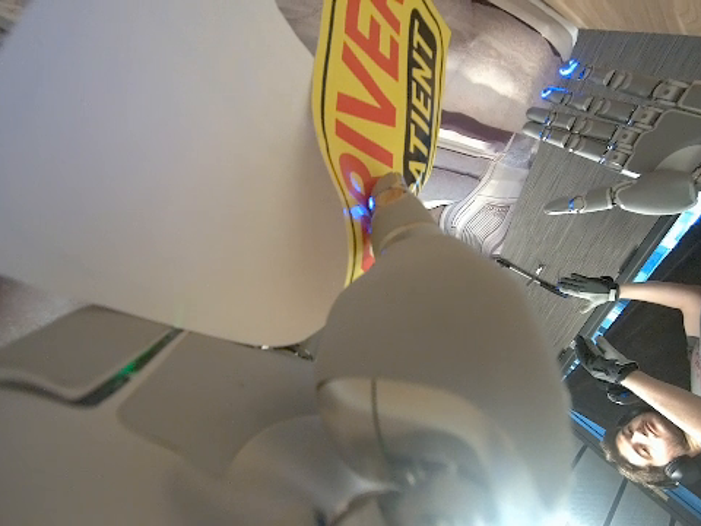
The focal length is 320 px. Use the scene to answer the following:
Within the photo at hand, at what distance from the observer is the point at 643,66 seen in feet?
5.270

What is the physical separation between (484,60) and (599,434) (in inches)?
80.74

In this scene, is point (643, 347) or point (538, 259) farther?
point (538, 259)

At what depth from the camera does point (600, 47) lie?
169.6 cm

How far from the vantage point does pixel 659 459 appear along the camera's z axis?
4.168 feet

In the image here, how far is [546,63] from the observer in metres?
0.764

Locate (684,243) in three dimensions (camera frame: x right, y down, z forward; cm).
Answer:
(150.6, -8.0, 157.2)

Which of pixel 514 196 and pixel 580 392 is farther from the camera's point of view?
pixel 580 392

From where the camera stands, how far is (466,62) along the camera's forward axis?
1.938ft

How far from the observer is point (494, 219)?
1056mm

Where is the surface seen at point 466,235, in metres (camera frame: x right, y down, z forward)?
(0.361, -0.077, 1.047)

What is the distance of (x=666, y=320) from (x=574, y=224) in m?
0.576

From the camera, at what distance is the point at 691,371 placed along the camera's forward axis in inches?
49.80

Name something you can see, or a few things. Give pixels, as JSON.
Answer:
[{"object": "sticker", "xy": [374, 88]}]

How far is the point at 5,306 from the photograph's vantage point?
0.359 m

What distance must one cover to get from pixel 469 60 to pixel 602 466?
2165 millimetres

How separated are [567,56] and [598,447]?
1916 mm

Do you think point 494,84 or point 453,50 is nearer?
point 453,50
